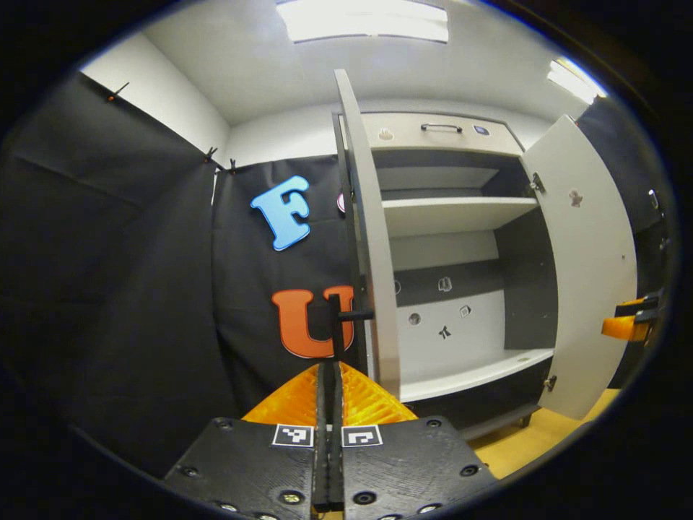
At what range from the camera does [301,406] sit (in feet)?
0.271

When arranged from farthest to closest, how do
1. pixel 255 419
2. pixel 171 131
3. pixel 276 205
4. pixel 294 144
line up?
pixel 294 144, pixel 276 205, pixel 171 131, pixel 255 419

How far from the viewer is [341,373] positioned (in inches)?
4.72

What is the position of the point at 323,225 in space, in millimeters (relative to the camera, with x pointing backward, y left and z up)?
(-865, 89, 148)

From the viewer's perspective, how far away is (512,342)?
0.557m

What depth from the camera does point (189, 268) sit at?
2.020 feet

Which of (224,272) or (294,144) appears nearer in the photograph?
(224,272)

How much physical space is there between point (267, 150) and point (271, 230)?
988mm

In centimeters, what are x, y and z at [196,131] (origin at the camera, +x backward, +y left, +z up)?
(-105.5, 97.3, 97.9)

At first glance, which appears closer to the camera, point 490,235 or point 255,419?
point 255,419

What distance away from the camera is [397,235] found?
63.9 centimetres

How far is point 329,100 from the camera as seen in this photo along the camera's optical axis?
4.907 feet

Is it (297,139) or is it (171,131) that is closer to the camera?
(171,131)

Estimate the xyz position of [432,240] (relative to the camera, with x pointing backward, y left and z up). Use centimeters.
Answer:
(-66.5, -26.0, 6.9)

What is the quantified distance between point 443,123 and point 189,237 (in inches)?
33.01

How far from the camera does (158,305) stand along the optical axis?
45.2cm

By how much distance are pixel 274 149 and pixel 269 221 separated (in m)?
0.942

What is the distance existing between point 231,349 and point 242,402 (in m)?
0.262

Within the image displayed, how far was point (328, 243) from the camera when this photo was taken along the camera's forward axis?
0.847m

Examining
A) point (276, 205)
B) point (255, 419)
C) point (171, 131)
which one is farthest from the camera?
point (276, 205)

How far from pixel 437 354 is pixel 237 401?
760 mm

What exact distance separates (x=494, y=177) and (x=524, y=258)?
0.292 metres

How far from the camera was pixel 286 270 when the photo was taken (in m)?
0.817
